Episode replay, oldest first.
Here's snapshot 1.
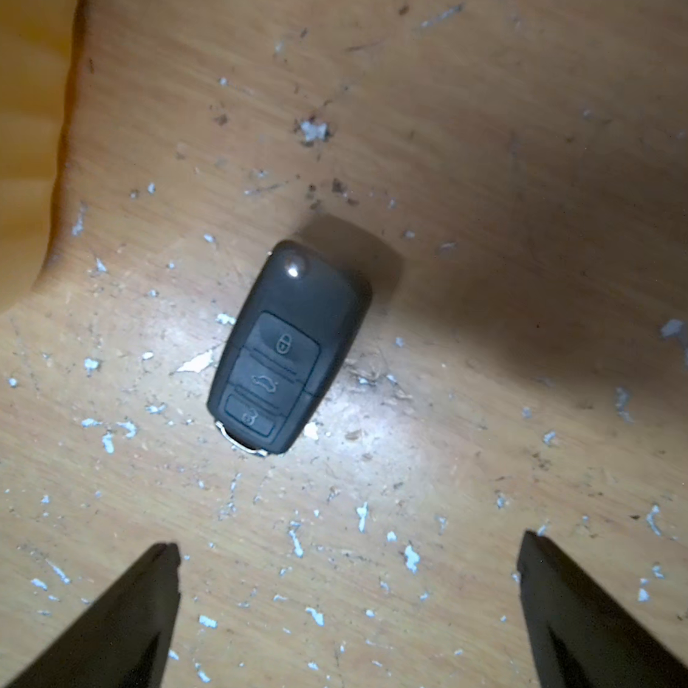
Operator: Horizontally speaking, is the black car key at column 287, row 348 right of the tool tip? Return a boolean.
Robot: False
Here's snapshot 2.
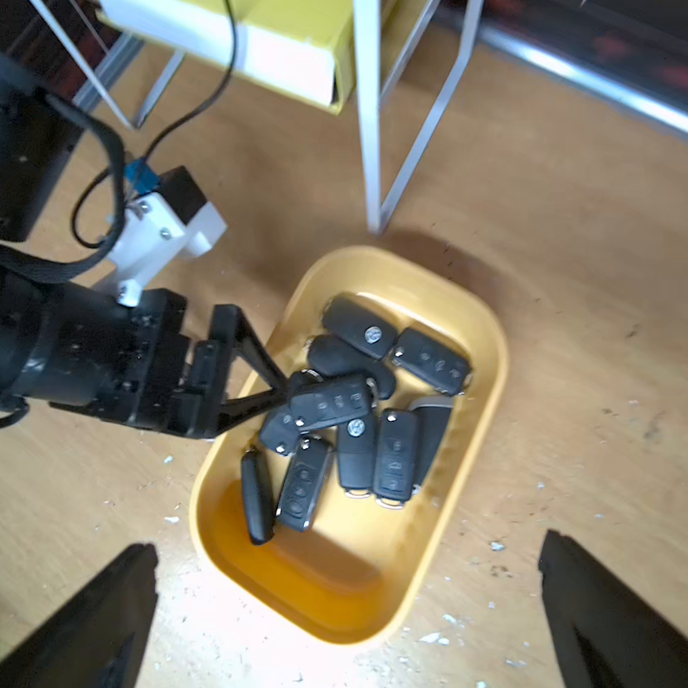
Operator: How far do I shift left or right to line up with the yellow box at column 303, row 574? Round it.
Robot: 0.03 m to the left
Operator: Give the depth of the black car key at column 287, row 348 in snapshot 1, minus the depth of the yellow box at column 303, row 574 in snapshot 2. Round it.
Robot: -0.20 m
